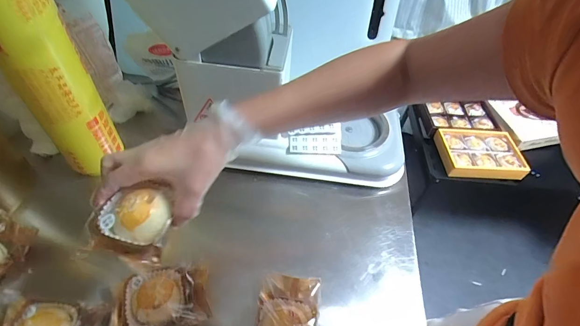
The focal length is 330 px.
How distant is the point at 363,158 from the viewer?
0.563m

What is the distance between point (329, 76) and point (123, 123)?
0.449 m

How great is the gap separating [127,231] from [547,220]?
1567mm

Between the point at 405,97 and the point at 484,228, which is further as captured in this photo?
the point at 484,228

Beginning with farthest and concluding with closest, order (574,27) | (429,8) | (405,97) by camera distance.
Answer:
1. (429,8)
2. (405,97)
3. (574,27)

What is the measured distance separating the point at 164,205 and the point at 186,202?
0.073ft

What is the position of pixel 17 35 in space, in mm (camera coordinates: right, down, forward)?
(-301, -141, 363)

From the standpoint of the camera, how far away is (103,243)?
1.005 ft

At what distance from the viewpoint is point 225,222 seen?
0.721m

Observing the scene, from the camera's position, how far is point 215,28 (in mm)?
392

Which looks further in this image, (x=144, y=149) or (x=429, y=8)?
(x=429, y=8)

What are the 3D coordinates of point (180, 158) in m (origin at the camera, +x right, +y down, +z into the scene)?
(-0.103, -0.004, 0.312)

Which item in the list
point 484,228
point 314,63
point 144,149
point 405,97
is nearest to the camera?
point 144,149

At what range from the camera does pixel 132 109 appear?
0.634m

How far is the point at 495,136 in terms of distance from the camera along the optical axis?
1237 mm

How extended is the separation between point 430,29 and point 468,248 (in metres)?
0.977

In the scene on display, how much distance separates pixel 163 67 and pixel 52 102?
0.242 meters

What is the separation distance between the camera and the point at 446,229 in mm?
1531

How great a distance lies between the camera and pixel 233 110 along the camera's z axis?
0.325m

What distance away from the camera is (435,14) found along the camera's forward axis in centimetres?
127.7

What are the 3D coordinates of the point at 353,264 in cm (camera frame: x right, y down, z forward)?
(9.7, 15.5, 50.3)

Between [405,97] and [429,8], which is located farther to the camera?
[429,8]

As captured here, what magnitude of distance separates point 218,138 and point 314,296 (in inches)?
9.67
